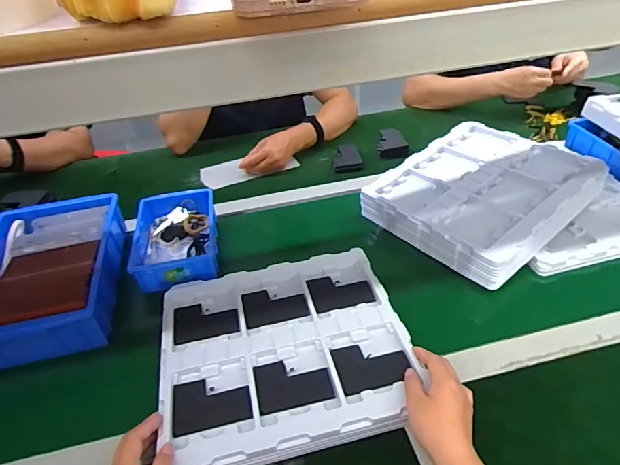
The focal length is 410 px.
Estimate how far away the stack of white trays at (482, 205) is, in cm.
74.8
